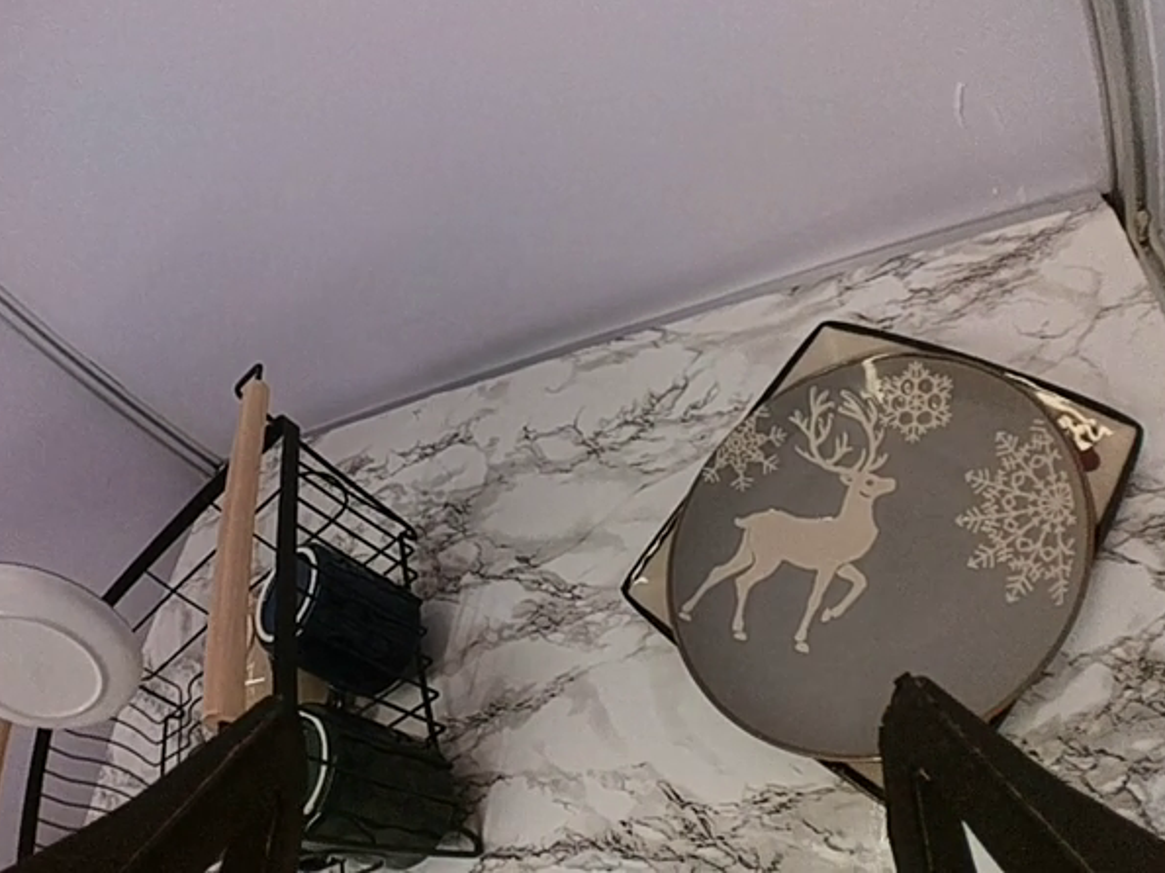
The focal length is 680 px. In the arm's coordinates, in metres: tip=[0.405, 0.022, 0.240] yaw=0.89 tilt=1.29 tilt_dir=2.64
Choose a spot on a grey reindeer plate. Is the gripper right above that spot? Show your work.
Grey reindeer plate: pixel (893, 521)
Where the gripper would land: (870, 835)
Offset right in the picture ≈ 0.046 m
Offset up in the picture ≈ 0.140 m
Picture right, in the arm's axes = (cos(yaw), sin(yaw)) = (cos(0.89), sin(0.89)) = (0.629, 0.777)
Picture up, in the arm's axes = (-sin(yaw), cos(yaw)) = (-0.777, 0.629)
Move = offset right × picture right + offset up × picture up = 0.046 × (0.629, 0.777) + 0.140 × (-0.777, 0.629) = (-0.080, 0.124) m
Goal = tip + move = (0.405, 0.022) + (-0.080, 0.124) = (0.325, 0.146) m
Length of the move = √((-0.080)² + 0.124²) = 0.148 m
Lined up (within 0.02 m)? 0.148 ≥ 0.02, so no
